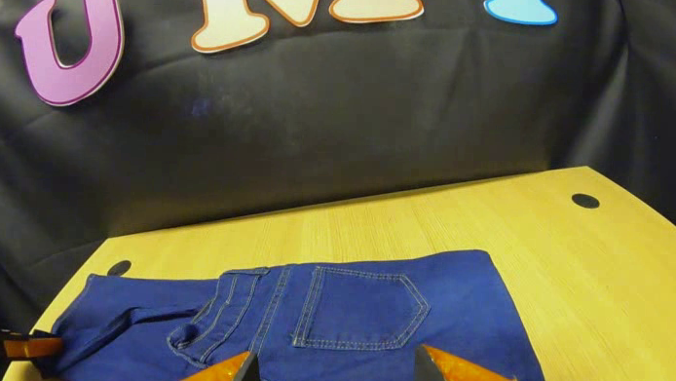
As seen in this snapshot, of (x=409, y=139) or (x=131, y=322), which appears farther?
(x=409, y=139)

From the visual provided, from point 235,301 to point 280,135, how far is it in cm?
30.9

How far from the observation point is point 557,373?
18.5cm

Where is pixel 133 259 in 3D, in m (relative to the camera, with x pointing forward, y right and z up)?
(0.494, -0.392, -0.139)

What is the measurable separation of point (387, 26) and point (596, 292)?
51.8cm

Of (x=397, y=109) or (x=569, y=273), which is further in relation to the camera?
(x=397, y=109)

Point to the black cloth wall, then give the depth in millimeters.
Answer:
(314, 128), 507 millimeters

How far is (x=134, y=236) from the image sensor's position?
0.58 meters

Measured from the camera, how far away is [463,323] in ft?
0.83

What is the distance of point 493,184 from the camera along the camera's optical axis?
54.7 centimetres

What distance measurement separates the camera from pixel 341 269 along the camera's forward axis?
1.166 ft

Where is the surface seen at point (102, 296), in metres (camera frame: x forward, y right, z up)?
(0.362, -0.372, -0.176)

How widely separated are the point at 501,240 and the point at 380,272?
192 mm

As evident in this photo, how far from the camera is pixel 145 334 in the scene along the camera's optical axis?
0.29m

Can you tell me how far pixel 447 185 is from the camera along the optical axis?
1.871ft

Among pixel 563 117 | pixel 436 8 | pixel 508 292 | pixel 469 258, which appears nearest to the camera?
pixel 508 292

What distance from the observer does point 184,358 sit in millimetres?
243

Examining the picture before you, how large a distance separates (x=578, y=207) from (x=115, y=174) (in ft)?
2.83
